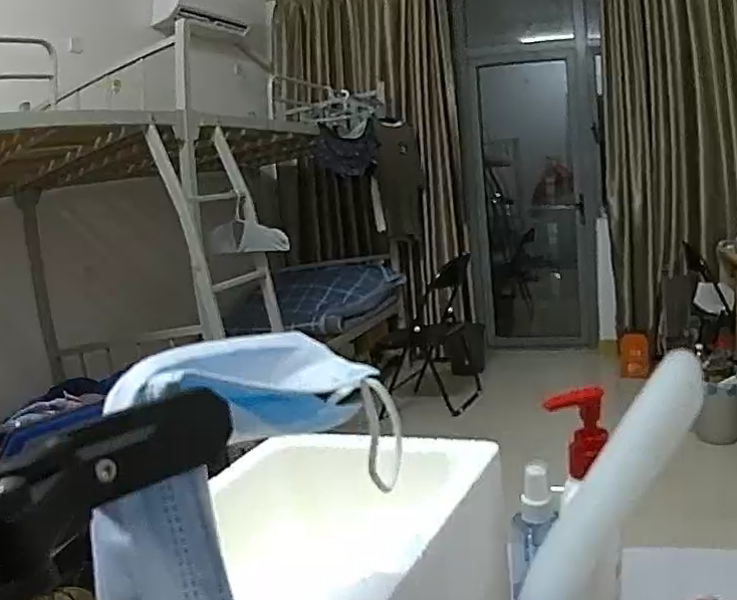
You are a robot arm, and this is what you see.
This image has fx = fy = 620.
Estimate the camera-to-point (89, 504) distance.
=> 0.1 m
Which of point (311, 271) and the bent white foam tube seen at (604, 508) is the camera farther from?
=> point (311, 271)
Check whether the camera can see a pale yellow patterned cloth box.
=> no
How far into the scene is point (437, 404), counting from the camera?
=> 3.2 m
